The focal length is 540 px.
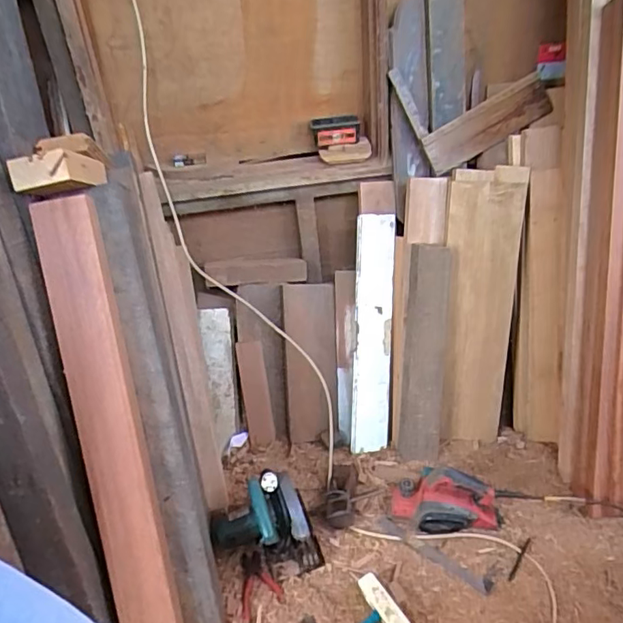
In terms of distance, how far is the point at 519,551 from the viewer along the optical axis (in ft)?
4.191

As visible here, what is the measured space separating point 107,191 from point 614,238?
45.21 inches

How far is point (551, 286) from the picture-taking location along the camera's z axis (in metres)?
1.542

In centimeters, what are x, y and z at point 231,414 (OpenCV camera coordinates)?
(-24.6, 31.5, 164.5)

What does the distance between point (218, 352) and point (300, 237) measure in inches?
17.01

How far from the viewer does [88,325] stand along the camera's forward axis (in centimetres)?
101.1

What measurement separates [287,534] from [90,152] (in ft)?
3.026

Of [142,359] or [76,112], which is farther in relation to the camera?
[76,112]

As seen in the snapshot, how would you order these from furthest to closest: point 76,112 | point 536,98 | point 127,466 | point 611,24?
1. point 536,98
2. point 611,24
3. point 76,112
4. point 127,466

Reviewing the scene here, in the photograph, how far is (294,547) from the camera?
4.264 feet

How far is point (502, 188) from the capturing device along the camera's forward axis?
4.886ft

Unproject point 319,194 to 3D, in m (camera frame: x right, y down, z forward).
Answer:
(0.023, -0.342, 1.574)

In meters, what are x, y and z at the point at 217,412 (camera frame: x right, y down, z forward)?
(-0.288, 0.309, 1.648)

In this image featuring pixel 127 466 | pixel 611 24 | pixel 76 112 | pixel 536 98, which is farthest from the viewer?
pixel 536 98

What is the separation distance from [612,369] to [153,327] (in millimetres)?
1075

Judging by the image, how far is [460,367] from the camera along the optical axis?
157.1cm

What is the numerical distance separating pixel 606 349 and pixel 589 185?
1.382 ft

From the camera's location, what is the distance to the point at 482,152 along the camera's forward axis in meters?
1.568

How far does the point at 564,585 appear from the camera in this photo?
1.190 metres

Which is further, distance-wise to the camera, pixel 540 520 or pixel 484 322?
pixel 484 322

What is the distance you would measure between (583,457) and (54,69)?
1572 millimetres

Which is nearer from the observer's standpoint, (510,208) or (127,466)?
(127,466)

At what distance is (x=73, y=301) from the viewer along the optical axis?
1004 mm
